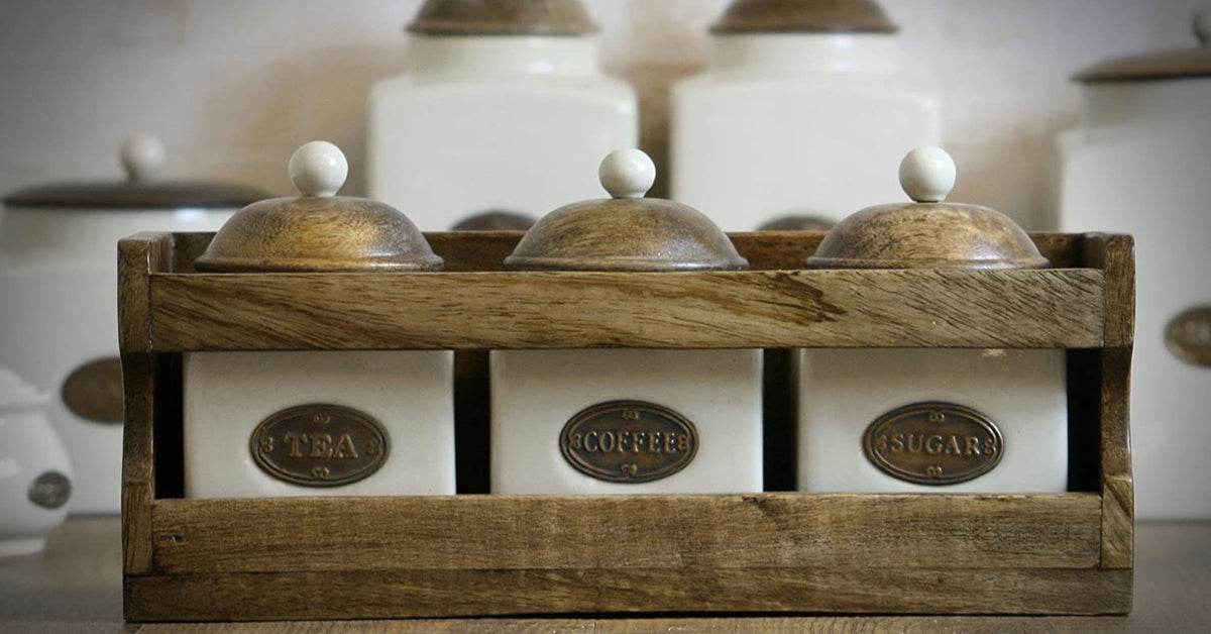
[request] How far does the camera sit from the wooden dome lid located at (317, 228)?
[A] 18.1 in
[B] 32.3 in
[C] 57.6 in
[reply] B
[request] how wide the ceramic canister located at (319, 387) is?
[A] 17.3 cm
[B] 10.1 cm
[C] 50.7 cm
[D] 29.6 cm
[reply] B
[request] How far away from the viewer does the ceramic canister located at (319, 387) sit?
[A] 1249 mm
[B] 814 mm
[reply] B
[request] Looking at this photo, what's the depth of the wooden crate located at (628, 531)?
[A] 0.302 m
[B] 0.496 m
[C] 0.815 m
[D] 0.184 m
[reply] C
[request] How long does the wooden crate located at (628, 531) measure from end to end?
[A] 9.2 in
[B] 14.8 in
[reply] B
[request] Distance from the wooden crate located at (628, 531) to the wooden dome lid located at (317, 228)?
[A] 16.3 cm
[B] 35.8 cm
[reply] A
